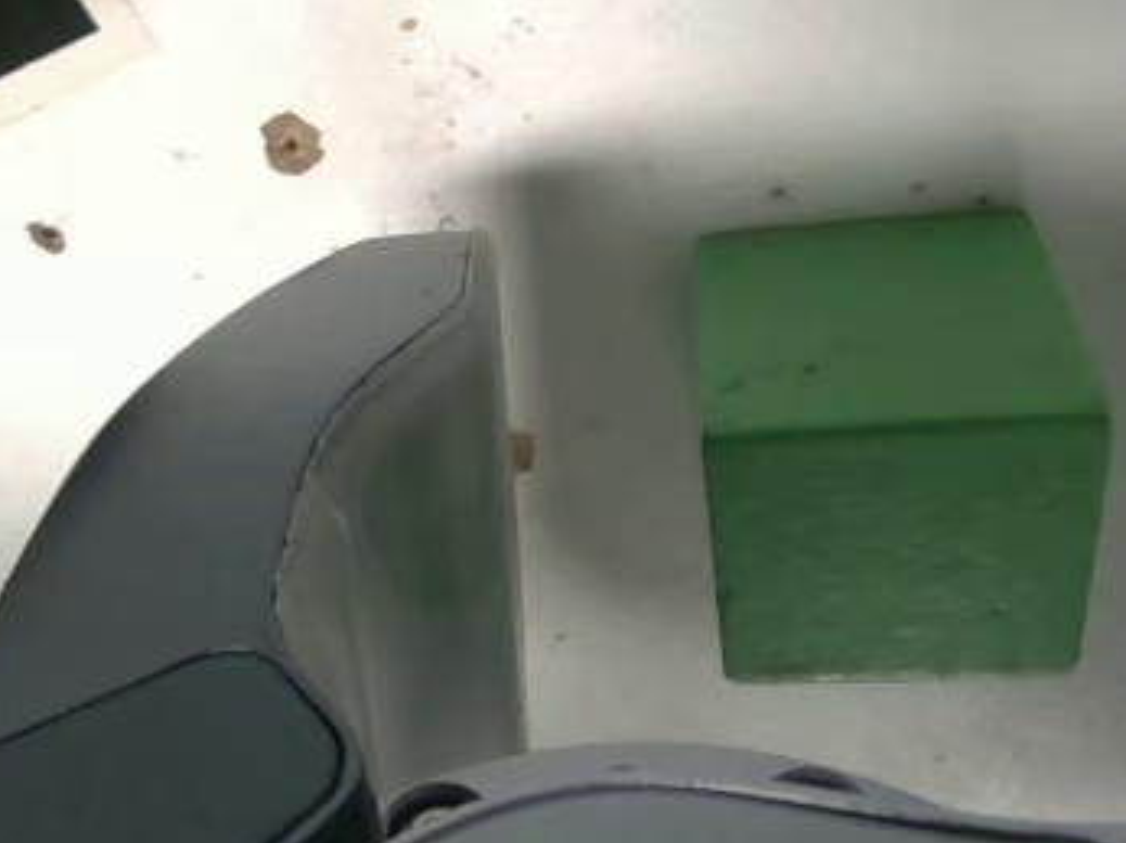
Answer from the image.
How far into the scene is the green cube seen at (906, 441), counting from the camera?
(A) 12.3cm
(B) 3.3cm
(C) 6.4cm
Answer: A
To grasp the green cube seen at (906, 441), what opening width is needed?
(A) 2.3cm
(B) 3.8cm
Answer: B
